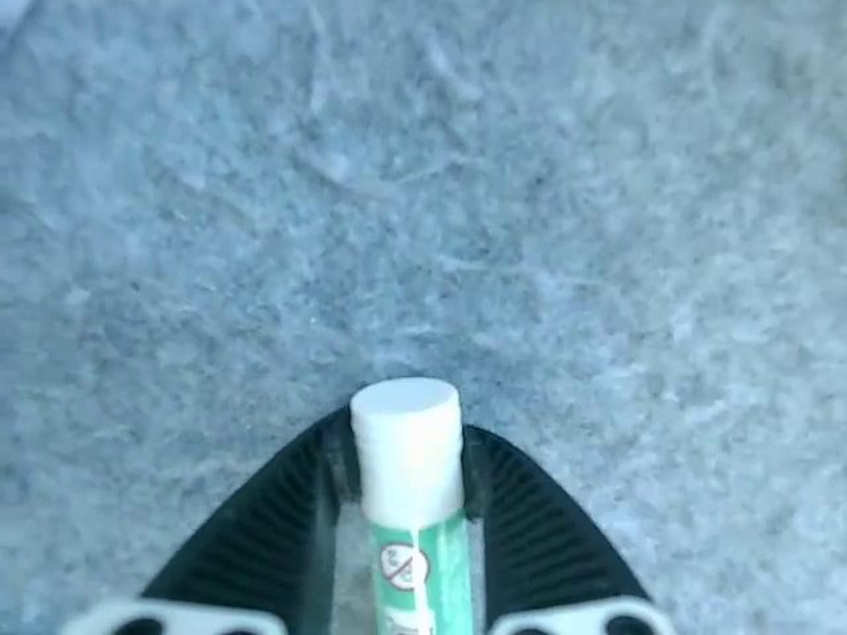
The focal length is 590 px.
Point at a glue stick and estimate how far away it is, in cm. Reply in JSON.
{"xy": [406, 420], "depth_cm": 10.4}
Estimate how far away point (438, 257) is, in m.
0.112
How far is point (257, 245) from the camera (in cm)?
11.1
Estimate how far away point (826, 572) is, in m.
0.136
